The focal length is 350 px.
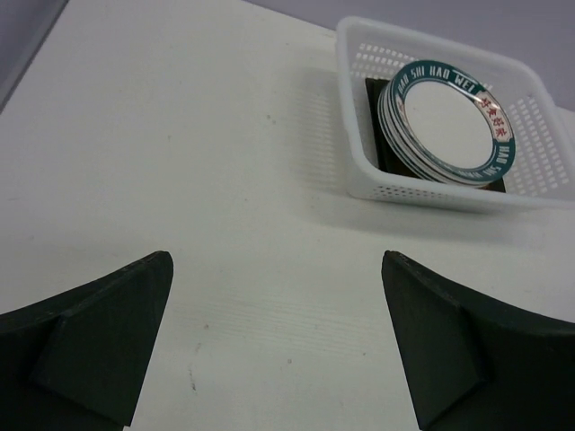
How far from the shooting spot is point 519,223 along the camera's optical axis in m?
0.531

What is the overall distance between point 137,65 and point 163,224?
0.230 meters

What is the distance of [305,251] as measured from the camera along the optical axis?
0.409 metres

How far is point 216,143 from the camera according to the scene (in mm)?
433

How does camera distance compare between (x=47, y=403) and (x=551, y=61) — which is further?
(x=551, y=61)

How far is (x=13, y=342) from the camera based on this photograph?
0.210ft

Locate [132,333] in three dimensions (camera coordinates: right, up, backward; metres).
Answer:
(-0.051, -0.036, -0.112)

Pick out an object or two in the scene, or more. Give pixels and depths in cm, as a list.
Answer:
- plates (446, 111): 51.2 cm
- dark square dish (375, 118): 50.1 cm

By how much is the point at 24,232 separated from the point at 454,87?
57.1 centimetres

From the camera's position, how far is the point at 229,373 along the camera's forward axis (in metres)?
0.334

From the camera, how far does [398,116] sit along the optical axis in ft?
1.517

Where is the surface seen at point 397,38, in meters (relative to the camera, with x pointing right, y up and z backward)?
(0.152, 0.257, -0.490)

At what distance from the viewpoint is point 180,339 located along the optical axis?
0.333 metres

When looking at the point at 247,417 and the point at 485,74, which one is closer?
the point at 247,417

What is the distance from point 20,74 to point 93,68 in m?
0.079

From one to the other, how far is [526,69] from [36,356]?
68.1cm

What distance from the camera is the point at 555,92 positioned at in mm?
681

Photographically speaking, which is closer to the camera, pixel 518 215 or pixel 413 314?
pixel 413 314
